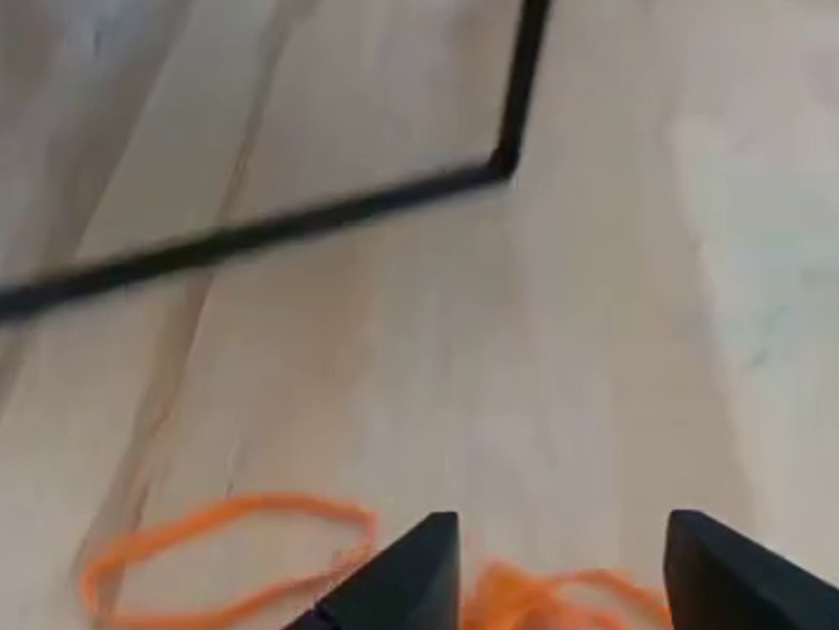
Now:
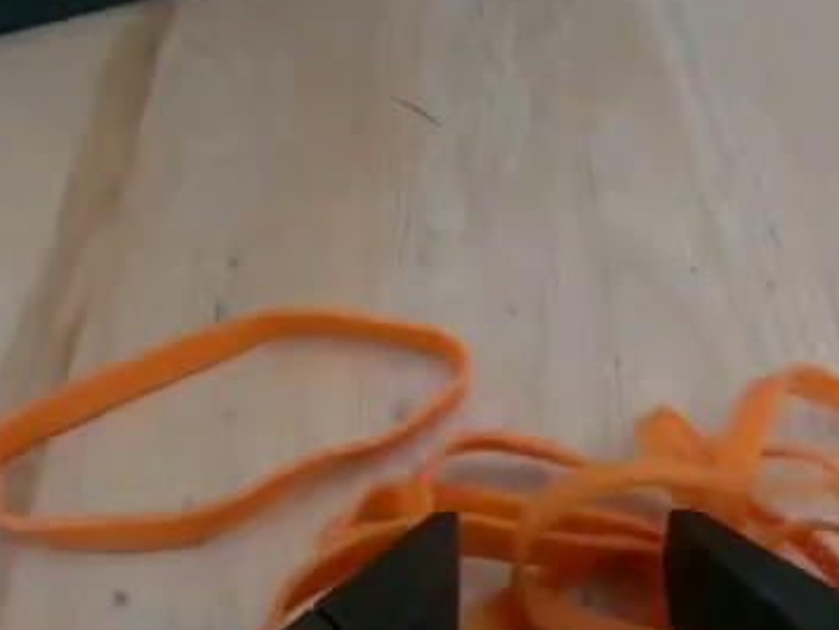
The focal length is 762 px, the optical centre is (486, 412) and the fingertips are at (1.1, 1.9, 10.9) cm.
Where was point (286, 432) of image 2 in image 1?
[265, 569]
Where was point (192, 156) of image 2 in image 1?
[218, 385]
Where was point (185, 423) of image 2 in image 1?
[205, 561]
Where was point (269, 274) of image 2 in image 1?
[261, 468]
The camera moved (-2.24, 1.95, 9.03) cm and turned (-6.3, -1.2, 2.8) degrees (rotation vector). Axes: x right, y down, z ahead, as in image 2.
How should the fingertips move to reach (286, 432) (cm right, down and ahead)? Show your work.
In image 1: (265, 569)
Lens distortion: small
Without the rotation = (265, 569) rotated by (6.3, 1.2, -2.8) degrees = (292, 493)
Shift in y = 493 - 432 = 61 px
Pixels from centre = 493 - 412 = 81 px
Depth = (focal length * move down - pixels from centre * move ahead) / shift = (762 * 1.95 - 81 * 9.03) / 61 = (1485.9 - 731.43) / 61 = 754.47 / 61 = 12.4 cm
Right of the camera = (x - centre x) * depth / focal length = (286 - 486) * 12.4 / 762 = -3.3 cm
Down from the camera = (y - centre y) * depth / focal length = (432 - 412) * 12.4 / 762 = 0.3 cm
Offset = (right, down, depth) - fingertips = (-3.3, 0.3, 12.4) - (1.1, 1.9, 10.9) = (-4.4, -1.6, 1.5) cm
Would closing now pinch that exact spot? no
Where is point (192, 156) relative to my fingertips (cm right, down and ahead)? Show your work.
In image 1: (218, 385)
Lens distortion: small
Without the rotation = (218, 385) rotated by (6.3, 1.2, -2.8) degrees = (230, 314)
Shift in y = 314 - 156 = 158 px
Pixels from centre = 314 - 412 = -98 px
Depth = (focal length * move down - pixels from centre * move ahead) / shift = (762 * 1.95 - (-98) * 9.03) / 158 = (1485.9 - (-884.94)) / 158 = 2370.84 / 158 = 15.0 cm
Right of the camera = (x - centre x) * depth / focal length = (192 - 486) * 15.0 / 762 = -5.8 cm
Down from the camera = (y - centre y) * depth / focal length = (156 - 412) * 15.0 / 762 = -5.0 cm
Offset = (right, down, depth) - fingertips = (-5.8, -5.0, 15.0) - (1.1, 1.9, 10.9) = (-6.9, -6.9, 4.1) cm
Would closing now pinch that exact spot? no
